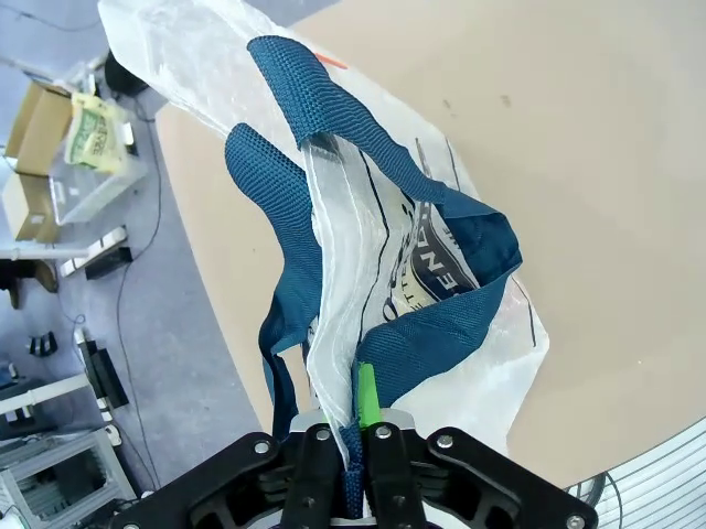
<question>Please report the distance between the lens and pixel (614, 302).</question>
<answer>I'd say 33.7 centimetres.</answer>
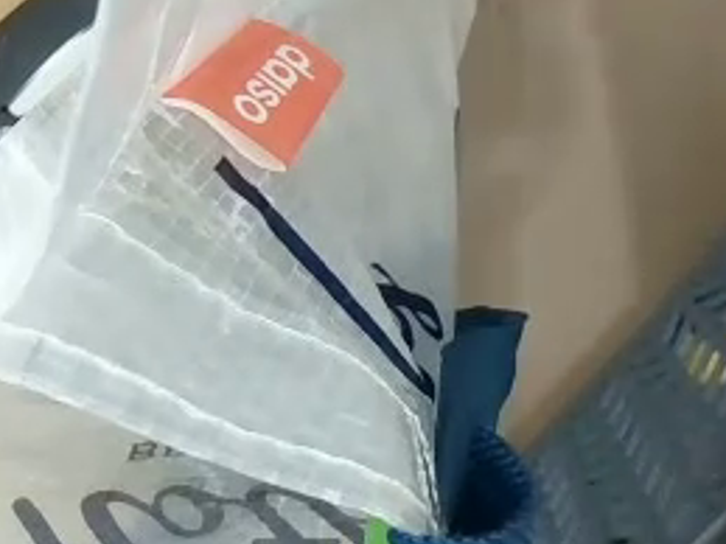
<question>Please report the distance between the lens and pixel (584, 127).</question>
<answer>I'd say 35.8 centimetres.</answer>
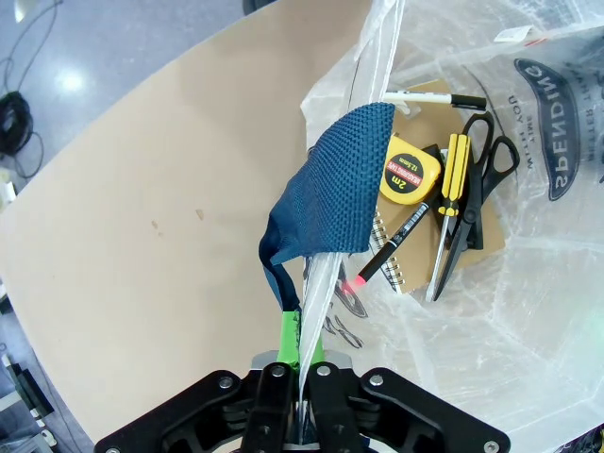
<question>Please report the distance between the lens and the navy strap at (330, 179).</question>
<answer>I'd say 9.8 centimetres.</answer>
